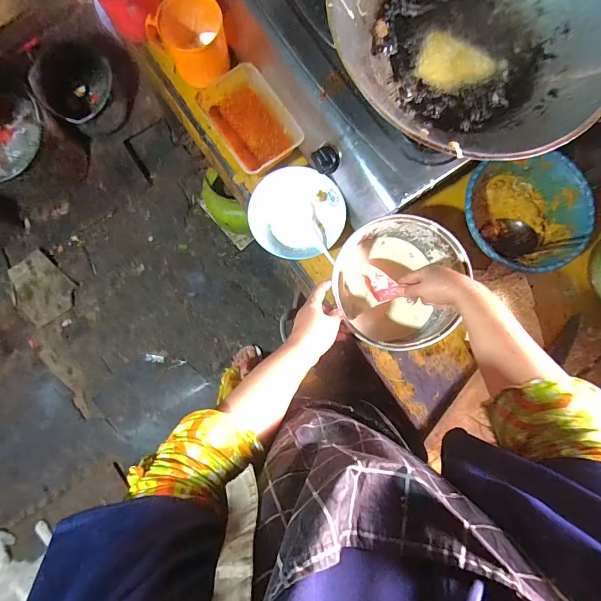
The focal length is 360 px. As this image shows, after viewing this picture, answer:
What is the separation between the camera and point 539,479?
0.926 feet

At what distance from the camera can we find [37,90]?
115.4 centimetres

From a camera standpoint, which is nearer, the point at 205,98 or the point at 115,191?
the point at 205,98

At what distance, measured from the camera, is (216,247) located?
1311 mm

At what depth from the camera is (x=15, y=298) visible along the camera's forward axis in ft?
4.063

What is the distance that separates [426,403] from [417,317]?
15.2 centimetres

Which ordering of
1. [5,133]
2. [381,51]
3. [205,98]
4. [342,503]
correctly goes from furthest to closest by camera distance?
[5,133], [205,98], [381,51], [342,503]

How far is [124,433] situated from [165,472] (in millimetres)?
1023

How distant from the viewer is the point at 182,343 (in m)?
1.261

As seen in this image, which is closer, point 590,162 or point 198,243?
point 590,162

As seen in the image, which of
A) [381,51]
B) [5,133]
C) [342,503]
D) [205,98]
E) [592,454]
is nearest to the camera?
[342,503]

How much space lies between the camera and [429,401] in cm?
63.0

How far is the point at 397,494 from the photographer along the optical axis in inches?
9.23

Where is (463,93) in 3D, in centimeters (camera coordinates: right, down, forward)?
(23.8, -30.2, 52.3)

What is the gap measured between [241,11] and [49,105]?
0.958 metres

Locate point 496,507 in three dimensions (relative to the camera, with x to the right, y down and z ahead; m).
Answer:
(0.148, 0.156, 0.269)

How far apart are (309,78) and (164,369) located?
1020 mm

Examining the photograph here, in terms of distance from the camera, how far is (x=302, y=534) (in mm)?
195

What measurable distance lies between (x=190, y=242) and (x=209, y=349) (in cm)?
39.9

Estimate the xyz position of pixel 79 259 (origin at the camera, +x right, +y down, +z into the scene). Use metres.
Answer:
(-0.787, -0.144, 1.274)

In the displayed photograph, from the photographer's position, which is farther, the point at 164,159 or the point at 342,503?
the point at 164,159

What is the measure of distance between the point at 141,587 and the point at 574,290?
0.794 metres

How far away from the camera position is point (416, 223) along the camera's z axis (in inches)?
21.96
